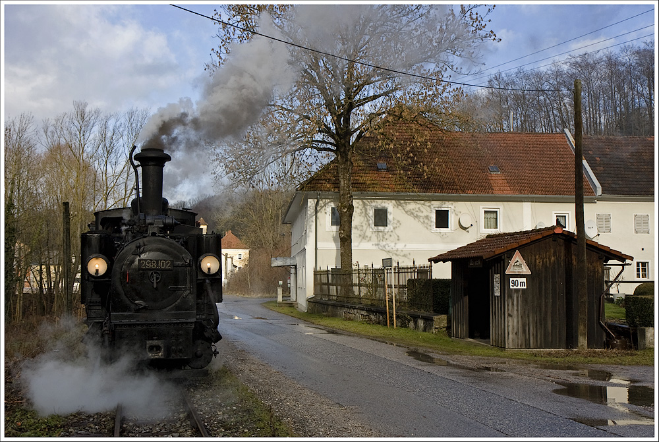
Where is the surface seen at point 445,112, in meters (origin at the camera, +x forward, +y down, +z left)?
(23.33, -4.08, -4.36)

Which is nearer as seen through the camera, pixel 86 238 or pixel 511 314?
pixel 86 238

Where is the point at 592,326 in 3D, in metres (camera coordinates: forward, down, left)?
(14.36, 2.43, -6.06)

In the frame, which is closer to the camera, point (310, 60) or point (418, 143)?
point (310, 60)

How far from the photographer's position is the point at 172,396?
8.41m

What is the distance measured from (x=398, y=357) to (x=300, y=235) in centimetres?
2034

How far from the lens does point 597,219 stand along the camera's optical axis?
30781 mm

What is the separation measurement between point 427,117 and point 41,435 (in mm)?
19740

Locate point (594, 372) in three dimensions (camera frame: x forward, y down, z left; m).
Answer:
(11.49, 2.80, -4.89)

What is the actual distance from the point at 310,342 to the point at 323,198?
1362 centimetres

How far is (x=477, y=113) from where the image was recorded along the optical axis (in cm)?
2373

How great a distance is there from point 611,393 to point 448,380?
2.44m

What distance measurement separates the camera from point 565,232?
47.3 ft

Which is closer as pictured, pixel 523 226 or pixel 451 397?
pixel 451 397

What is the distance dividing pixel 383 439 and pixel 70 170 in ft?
70.8

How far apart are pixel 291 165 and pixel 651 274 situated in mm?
19363

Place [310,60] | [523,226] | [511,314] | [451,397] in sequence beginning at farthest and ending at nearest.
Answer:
[523,226], [310,60], [511,314], [451,397]

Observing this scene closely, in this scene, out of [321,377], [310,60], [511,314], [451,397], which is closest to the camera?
[451,397]

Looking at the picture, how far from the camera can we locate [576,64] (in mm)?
33062

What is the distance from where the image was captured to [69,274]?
64.8 feet

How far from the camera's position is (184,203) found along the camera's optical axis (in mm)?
13758

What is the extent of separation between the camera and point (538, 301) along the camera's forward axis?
46.5ft

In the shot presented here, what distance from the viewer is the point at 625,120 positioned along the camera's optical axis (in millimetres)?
45406
